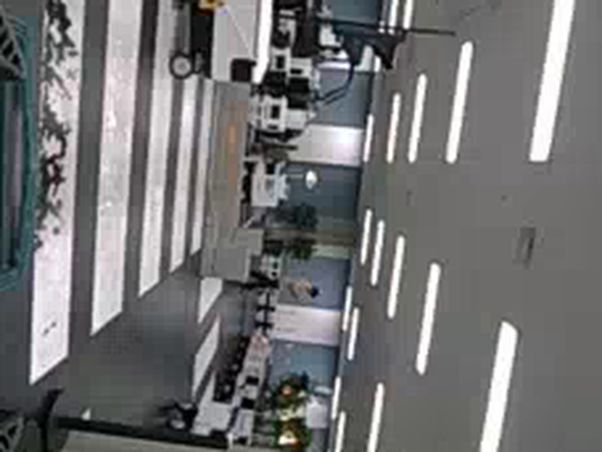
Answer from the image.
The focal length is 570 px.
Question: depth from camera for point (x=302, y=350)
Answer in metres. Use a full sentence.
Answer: Relative to the camera, point (x=302, y=350) sits at a depth of 14.62 m.

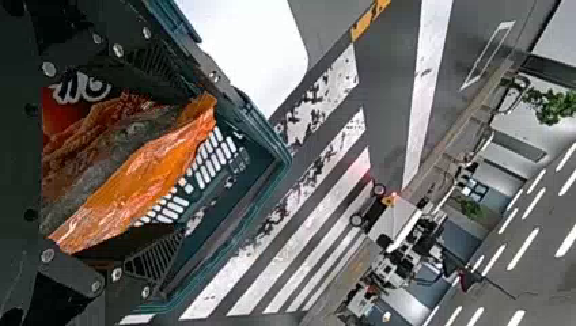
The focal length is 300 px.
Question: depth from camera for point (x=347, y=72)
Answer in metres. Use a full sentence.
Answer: Relative to the camera, point (x=347, y=72) sits at a depth of 2.07 m.

